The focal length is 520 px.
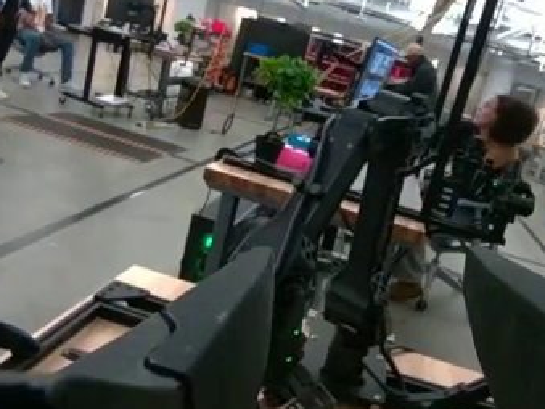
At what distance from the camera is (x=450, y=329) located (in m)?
2.792

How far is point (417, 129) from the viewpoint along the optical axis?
627 millimetres

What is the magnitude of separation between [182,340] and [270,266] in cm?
3.5

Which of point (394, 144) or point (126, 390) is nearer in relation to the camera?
point (126, 390)

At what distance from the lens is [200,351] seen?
0.212 feet

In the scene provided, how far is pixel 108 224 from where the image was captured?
330.7cm

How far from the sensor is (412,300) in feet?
9.886

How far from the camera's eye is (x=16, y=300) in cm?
235.4

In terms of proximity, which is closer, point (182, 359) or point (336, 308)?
point (182, 359)

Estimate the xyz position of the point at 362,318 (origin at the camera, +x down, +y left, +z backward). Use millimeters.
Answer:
(152, -123, -699)

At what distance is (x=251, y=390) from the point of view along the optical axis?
0.088m

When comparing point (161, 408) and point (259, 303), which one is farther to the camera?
point (259, 303)

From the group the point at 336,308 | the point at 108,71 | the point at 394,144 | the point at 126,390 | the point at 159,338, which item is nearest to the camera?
the point at 126,390

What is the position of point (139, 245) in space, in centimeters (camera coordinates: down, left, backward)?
(23.3, 75.8, -312.3)

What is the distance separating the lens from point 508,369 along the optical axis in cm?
8.4

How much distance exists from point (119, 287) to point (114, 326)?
0.088 m

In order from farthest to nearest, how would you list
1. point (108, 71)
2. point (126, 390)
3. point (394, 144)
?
1. point (108, 71)
2. point (394, 144)
3. point (126, 390)

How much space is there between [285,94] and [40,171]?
8.390 feet

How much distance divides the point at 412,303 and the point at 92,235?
1.888m

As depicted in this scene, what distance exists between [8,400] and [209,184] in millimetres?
1818

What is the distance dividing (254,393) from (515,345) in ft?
0.143

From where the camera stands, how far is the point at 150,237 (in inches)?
128.31

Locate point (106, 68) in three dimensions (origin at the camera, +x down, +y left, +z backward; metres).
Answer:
(-1.487, 1.784, -5.833)
